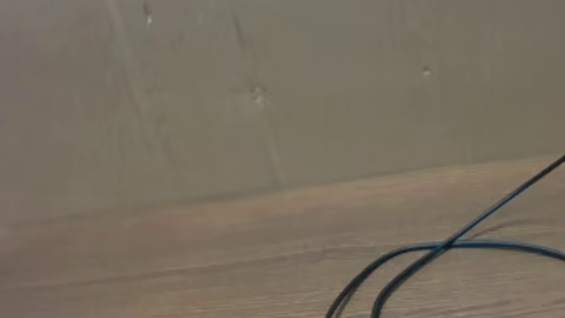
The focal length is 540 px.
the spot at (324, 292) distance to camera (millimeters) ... 440
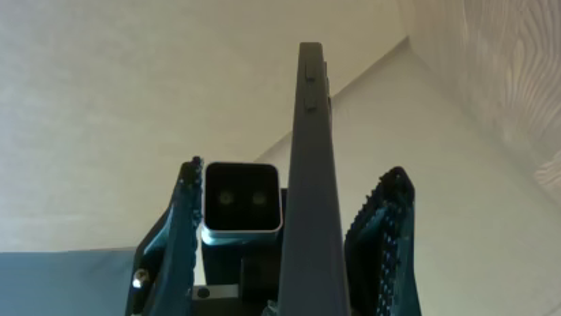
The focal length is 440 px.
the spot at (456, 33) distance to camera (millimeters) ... 605
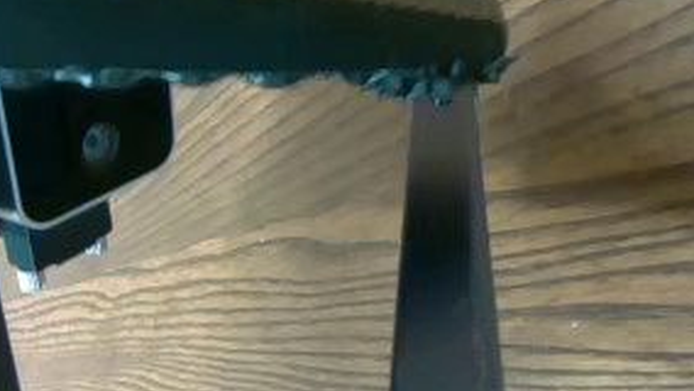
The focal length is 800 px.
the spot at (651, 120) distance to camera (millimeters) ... 170
